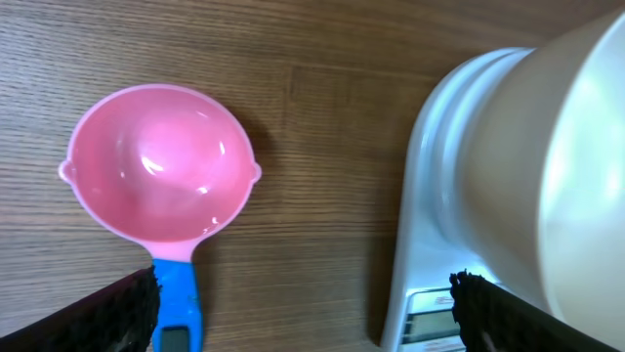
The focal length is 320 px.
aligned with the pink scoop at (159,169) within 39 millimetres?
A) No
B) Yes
A)
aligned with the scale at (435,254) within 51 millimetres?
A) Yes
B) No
B)
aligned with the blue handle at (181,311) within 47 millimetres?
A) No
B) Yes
A)
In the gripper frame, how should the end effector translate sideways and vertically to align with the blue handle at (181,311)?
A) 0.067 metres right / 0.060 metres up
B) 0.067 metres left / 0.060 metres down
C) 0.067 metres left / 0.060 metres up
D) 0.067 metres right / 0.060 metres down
B)
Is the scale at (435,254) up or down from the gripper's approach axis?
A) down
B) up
A)
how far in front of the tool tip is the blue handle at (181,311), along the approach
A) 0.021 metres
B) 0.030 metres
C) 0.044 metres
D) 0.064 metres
C)
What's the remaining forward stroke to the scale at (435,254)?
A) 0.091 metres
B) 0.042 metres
A)
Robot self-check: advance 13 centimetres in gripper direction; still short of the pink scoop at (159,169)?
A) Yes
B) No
B)
